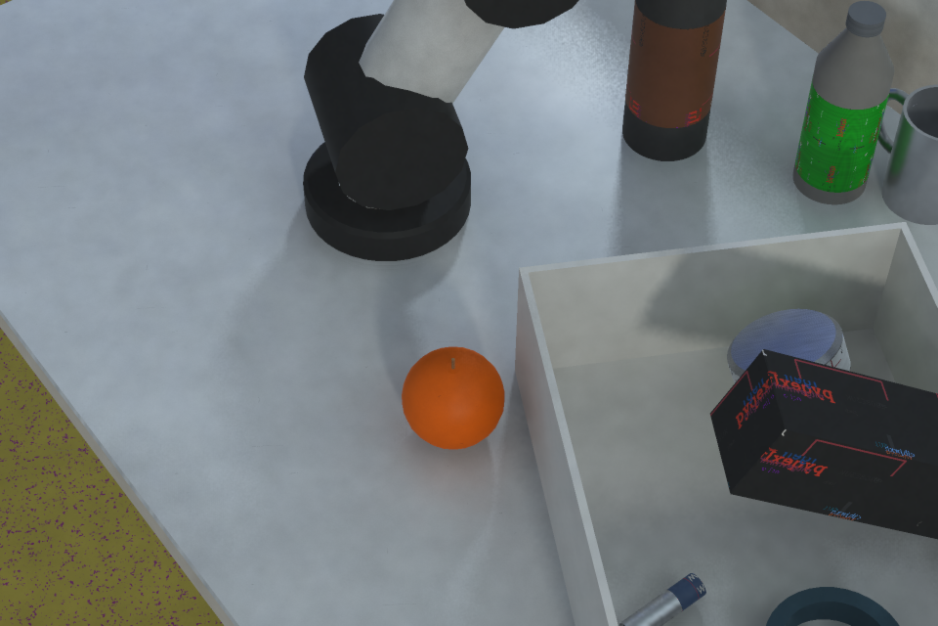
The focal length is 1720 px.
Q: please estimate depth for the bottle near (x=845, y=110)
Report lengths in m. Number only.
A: 1.41
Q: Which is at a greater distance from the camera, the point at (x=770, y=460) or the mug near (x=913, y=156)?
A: mug near (x=913, y=156)
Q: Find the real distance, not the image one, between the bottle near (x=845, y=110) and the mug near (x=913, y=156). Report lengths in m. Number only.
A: 0.07
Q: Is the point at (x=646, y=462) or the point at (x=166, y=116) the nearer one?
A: point at (x=646, y=462)
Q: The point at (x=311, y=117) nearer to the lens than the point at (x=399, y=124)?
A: No.
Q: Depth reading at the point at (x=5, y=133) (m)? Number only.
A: 1.55
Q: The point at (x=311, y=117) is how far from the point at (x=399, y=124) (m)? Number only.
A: 0.24
